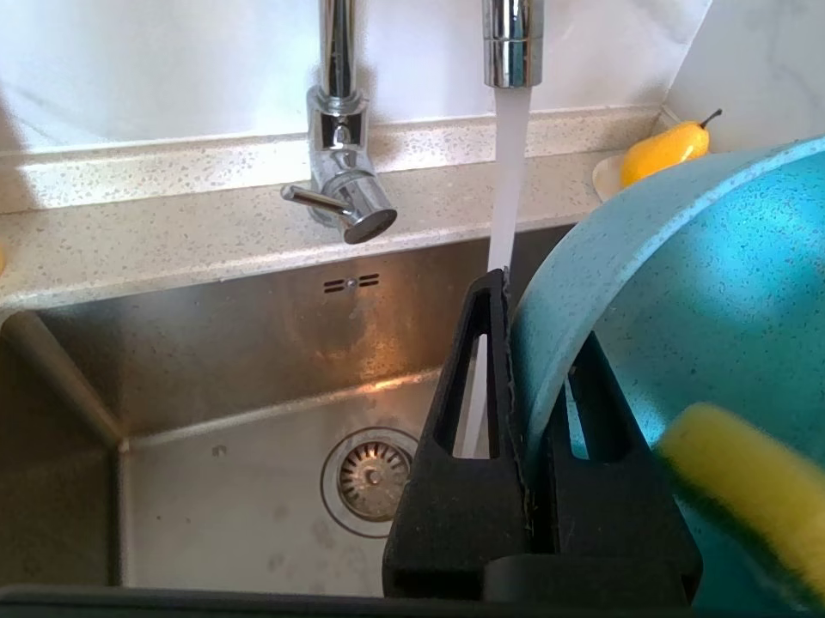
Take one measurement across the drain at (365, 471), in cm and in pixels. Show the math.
True size ~ 10.7 cm
Edge pixels: (345, 528), (382, 427)
Size in pixels = sqrt((382 - 345)**2 + (528 - 427)**2) = 108 px
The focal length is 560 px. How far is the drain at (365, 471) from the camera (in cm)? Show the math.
Depth = focal length * true size / size in pixels = 560 * 10.7 / 108 = 55.5 cm
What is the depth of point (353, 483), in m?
0.56
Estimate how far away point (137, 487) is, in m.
0.53
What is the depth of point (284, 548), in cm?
51.1
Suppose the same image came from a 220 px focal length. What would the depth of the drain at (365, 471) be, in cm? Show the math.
Depth = focal length * true size / size in pixels = 220 * 10.7 / 108 = 21.8 cm
